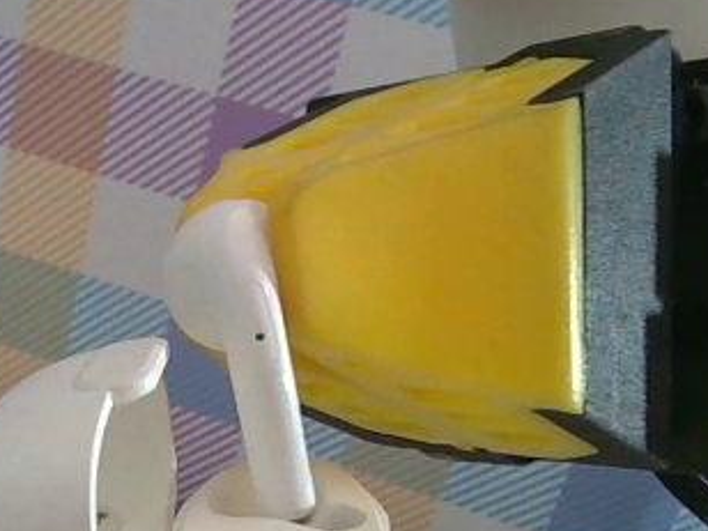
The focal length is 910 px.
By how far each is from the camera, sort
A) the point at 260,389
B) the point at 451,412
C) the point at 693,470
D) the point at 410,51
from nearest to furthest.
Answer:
the point at 260,389, the point at 451,412, the point at 693,470, the point at 410,51

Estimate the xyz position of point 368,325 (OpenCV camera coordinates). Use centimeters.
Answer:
(0.1, 0.6, 9.1)

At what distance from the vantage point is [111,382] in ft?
0.243

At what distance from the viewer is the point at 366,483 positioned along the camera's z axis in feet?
2.442

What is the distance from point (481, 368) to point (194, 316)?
0.030 metres

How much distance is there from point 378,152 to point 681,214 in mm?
70

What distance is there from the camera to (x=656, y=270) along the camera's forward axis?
11.7 cm

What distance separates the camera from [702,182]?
0.149 meters

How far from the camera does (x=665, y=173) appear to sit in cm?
12.1

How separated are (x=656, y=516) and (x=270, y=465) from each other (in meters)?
0.689

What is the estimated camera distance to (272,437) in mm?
81

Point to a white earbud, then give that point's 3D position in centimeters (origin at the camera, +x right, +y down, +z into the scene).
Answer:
(244, 334), at (-1.0, 0.6, 8.3)

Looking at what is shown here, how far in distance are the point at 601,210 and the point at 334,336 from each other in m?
0.033

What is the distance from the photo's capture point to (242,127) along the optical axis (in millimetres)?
728

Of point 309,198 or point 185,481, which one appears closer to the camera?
point 309,198

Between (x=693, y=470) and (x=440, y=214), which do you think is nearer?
(x=440, y=214)

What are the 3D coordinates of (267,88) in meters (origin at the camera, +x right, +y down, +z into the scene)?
(-0.068, -0.136, 0.719)

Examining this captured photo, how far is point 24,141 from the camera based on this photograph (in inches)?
30.20
